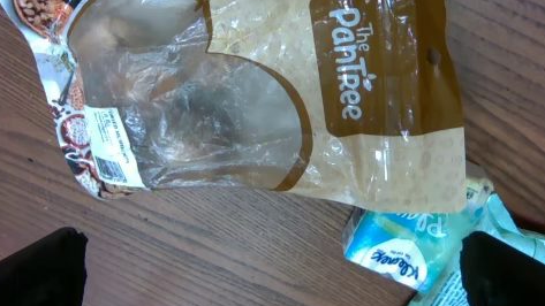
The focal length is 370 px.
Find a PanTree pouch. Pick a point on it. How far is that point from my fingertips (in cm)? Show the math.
Where the fingertips would meet: pixel (281, 248), depth ≈ 9.5 cm
PanTree pouch: pixel (258, 78), depth ≈ 18.1 cm
Ahead = object depth - fingertip depth = 18.1 - 9.5 = 8.6 cm
Right of the fingertips ≈ -1.1 cm
Down from the fingertips ≈ -5.1 cm
Distance = sqrt(ahead^2 + right^2 + down^2) = sqrt(8.6^2 + (-1.1)^2 + (-5.1)^2) = 10.1 cm
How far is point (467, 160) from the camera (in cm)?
20.4
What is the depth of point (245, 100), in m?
0.184
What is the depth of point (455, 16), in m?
0.183
